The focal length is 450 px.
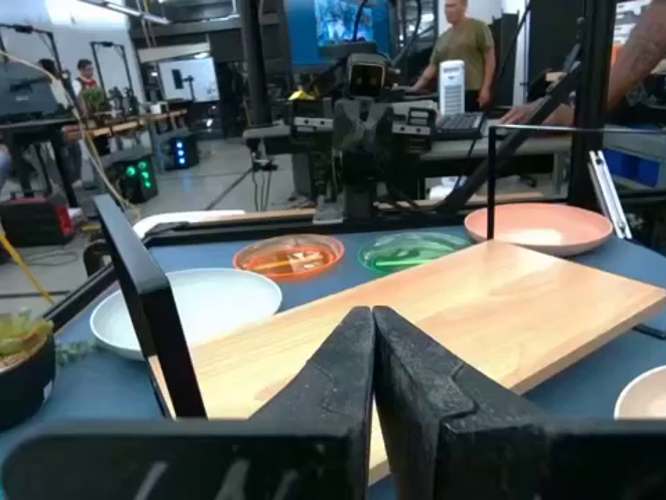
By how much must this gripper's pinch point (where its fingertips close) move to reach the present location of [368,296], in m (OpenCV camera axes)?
(0.022, 0.024, 0.314)

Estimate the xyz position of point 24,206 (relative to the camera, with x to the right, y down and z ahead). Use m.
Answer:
(-2.165, -0.306, 3.138)

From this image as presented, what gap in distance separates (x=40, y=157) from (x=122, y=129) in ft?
2.242

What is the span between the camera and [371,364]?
79 millimetres

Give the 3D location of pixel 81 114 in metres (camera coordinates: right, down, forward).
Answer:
(-1.974, -1.059, 3.515)

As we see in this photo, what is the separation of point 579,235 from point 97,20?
15.961 feet

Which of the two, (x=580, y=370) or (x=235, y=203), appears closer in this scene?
(x=580, y=370)

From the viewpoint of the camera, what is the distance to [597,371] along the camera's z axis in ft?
1.193

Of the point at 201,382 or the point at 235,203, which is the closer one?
the point at 201,382

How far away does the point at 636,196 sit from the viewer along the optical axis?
2.509 feet

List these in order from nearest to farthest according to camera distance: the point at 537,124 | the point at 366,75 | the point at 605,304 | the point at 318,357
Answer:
the point at 318,357 → the point at 605,304 → the point at 366,75 → the point at 537,124

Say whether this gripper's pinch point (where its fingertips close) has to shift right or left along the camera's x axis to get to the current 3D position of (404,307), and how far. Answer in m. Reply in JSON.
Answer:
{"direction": "right", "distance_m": 0.052}

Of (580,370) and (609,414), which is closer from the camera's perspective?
(609,414)

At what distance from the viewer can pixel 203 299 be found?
0.530 meters

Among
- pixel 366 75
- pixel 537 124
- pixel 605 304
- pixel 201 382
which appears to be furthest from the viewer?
pixel 537 124

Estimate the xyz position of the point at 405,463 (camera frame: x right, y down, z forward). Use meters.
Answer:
(0.013, 0.037, 0.077)

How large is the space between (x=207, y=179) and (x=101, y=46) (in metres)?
1.528

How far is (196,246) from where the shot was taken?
0.741 m

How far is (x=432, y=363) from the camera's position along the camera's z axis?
0.074m

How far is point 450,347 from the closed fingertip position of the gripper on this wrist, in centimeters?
23.7

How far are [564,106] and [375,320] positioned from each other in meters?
0.843

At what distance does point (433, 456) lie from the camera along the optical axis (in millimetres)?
62

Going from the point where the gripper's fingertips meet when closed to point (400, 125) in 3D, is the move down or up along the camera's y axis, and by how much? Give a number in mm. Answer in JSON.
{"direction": "up", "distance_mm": 178}

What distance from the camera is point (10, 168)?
3489 millimetres

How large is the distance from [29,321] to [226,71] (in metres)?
4.467

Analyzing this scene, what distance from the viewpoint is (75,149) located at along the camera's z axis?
11.758ft

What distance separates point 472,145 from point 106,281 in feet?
2.710
